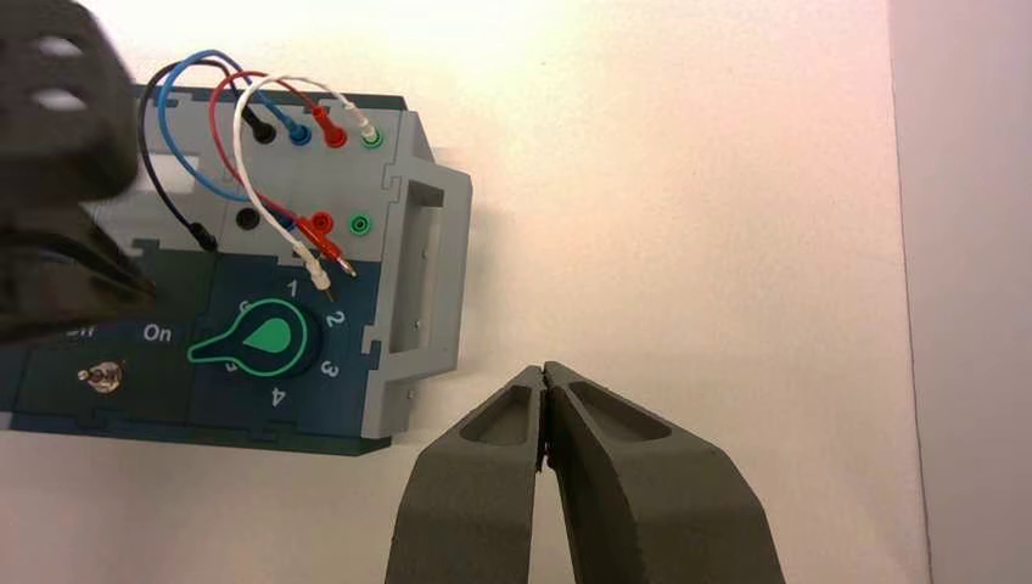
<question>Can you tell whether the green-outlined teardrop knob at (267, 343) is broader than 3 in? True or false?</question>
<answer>False.</answer>
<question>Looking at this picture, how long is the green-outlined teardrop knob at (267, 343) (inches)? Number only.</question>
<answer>2.2</answer>
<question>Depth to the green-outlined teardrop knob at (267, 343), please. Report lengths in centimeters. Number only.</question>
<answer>27.2</answer>
